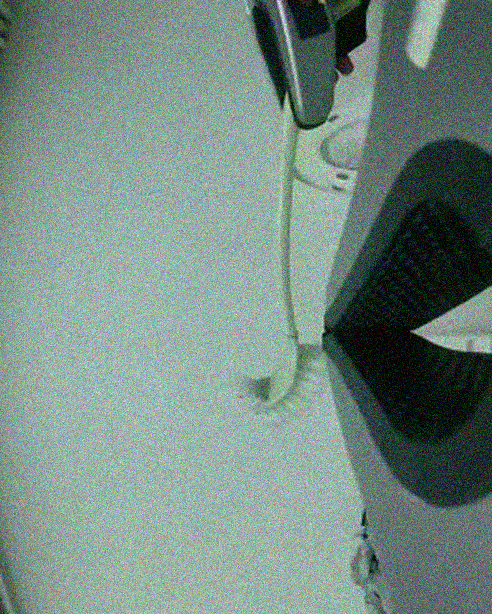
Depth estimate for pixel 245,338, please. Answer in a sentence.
The camera's distance to pixel 245,338 comes out to 105.2 cm.

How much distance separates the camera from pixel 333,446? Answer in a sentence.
The estimated depth of pixel 333,446 from the camera is 102.1 cm.

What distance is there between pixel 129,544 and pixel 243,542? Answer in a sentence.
The actual distance between pixel 129,544 and pixel 243,542 is close to 48.3 cm.

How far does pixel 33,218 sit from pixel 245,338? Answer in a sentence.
From pixel 245,338 to pixel 33,218 it is 104.1 cm.

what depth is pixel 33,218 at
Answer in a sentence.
The depth of pixel 33,218 is 109.3 cm.

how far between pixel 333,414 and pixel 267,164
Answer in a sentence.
A straight line from pixel 333,414 to pixel 267,164 would be 93.5 cm long.

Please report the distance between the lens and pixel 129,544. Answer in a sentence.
From where the picture was taken, pixel 129,544 is about 97.1 cm away.

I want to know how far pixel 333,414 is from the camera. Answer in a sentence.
The photo places pixel 333,414 at a depth of 103.0 cm.

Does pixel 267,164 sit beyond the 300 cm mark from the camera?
no

